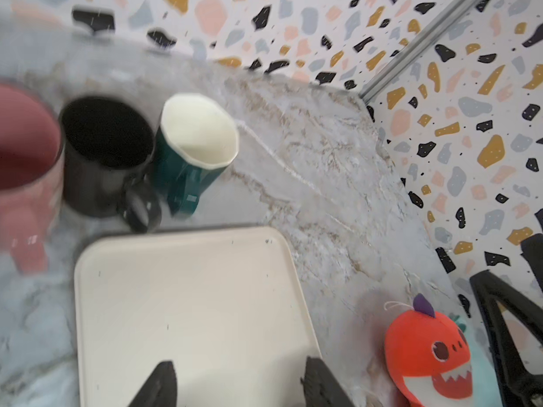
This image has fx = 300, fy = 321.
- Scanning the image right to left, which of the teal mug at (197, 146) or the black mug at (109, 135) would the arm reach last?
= the black mug
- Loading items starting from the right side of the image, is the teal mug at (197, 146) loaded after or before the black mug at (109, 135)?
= before
